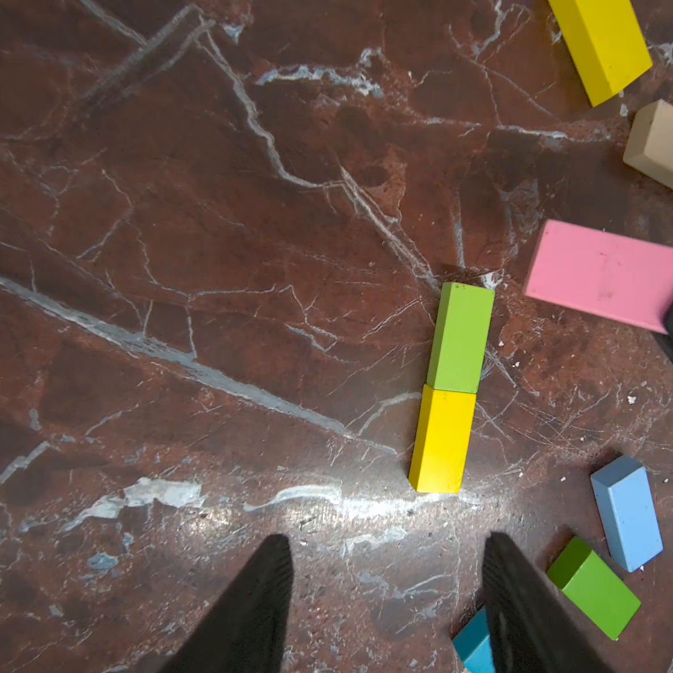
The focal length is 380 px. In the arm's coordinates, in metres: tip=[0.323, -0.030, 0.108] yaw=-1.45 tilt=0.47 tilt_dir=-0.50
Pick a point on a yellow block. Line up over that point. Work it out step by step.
Yellow block: pixel (441, 437)
Where the gripper would land: (331, 429)
Offset right in the image ~ 0.053 m
Offset up in the image ~ -0.004 m
Image right, in the arm's axes = (cos(yaw), sin(yaw)) = (cos(-1.45), sin(-1.45)) = (0.121, -0.993)
Image up, in the arm's axes = (-sin(yaw), cos(yaw)) = (0.993, 0.121)
Move = offset right * image right + offset up * image up = 0.053 * (0.121, -0.993) + (-0.004) * (0.993, 0.121) = (0.002, -0.053) m
Target = tip + move = (0.323, -0.030) + (0.002, -0.053) = (0.325, -0.083) m
Distance to move = sqrt(0.002**2 + (-0.053)**2) = 0.053 m
Already lined up (within 0.02 m)? 0.053 >= 0.02, so no
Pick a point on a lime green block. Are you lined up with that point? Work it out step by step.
Lime green block: pixel (461, 338)
Where the gripper would land: (331, 429)
Offset right in the image ~ 0.062 m
Offset up in the image ~ 0.042 m
Image right, in the arm's axes = (cos(yaw), sin(yaw)) = (cos(-1.45), sin(-1.45)) = (0.121, -0.993)
Image up, in the arm's axes = (-sin(yaw), cos(yaw)) = (0.993, 0.121)
Move = offset right * image right + offset up * image up = 0.062 * (0.121, -0.993) + 0.042 * (0.993, 0.121) = (0.049, -0.056) m
Target = tip + move = (0.323, -0.030) + (0.049, -0.056) = (0.372, -0.086) m
Distance to move = sqrt(0.049**2 + (-0.056)**2) = 0.074 m
Lined up (within 0.02 m)? 0.074 >= 0.02, so no
